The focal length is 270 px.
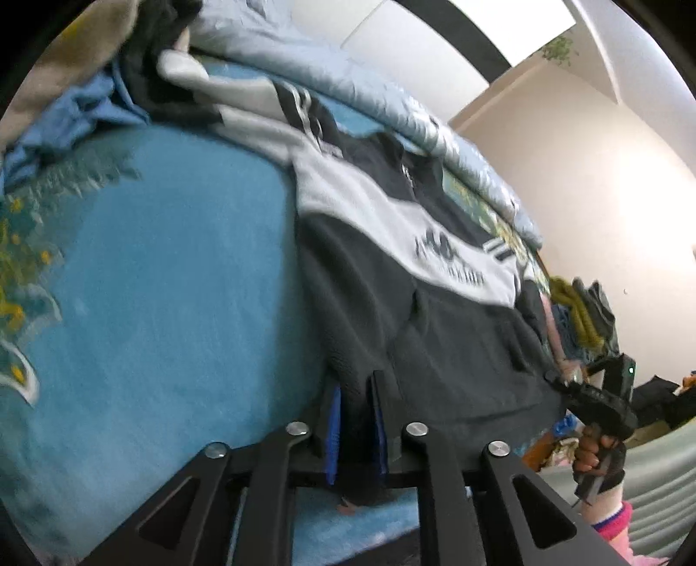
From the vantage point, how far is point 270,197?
21.4cm

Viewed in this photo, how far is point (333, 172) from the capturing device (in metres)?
0.240

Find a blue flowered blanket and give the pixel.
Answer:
[152, 283]

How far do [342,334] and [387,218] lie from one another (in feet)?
0.578

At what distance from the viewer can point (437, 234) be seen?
0.337 meters

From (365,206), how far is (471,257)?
0.649 feet

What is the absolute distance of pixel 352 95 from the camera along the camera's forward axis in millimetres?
464

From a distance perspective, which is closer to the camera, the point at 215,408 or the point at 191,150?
the point at 215,408

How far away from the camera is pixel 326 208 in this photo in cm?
20.3

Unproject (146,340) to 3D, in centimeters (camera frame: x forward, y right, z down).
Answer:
(10.9, -10.9, 1.8)

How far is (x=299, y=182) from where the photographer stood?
0.218 meters

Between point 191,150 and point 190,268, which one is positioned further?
point 191,150

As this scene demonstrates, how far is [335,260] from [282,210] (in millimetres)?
80

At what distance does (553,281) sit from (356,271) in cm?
67.9

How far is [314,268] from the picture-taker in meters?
0.172

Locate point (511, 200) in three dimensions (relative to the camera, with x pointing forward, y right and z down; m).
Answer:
(0.836, 0.612, -0.401)

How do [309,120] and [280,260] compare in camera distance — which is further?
[309,120]

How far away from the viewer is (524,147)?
6.961 ft
